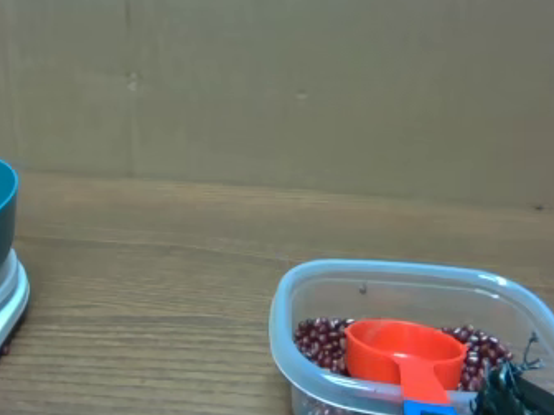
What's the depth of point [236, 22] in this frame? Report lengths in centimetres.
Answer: Roughly 57 cm from the viewpoint.
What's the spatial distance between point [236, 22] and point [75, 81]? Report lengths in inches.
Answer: 8 in
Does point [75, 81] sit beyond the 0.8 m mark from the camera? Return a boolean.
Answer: false
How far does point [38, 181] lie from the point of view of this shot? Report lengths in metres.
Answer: Point [38, 181] sits about 0.60 m away.
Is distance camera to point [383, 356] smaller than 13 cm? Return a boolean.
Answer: false
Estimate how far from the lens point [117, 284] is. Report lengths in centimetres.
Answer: Somewhere near 44 cm.
